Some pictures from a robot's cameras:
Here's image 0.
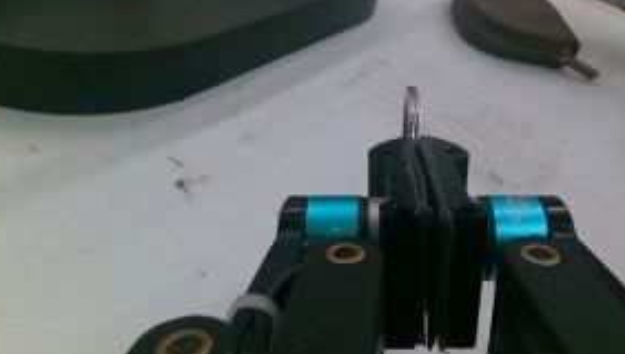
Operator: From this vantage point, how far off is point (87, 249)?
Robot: 0.17 metres
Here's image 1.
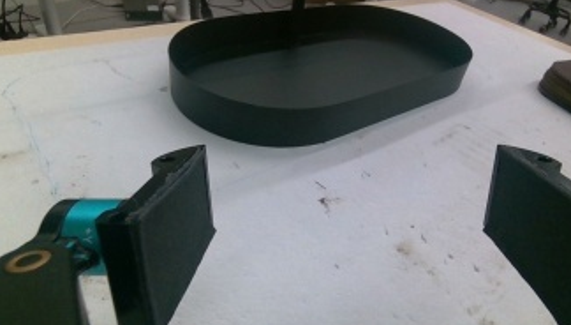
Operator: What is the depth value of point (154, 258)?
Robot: 0.07 metres
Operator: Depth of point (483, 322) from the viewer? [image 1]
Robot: 0.17 metres
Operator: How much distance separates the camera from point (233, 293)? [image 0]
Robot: 0.16 metres
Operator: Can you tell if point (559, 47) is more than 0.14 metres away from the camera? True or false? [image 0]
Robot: True
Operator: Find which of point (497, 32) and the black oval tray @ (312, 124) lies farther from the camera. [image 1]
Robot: Point (497, 32)
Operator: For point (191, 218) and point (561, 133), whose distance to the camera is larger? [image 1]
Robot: Point (561, 133)
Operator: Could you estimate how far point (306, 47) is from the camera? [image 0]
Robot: 0.30 metres
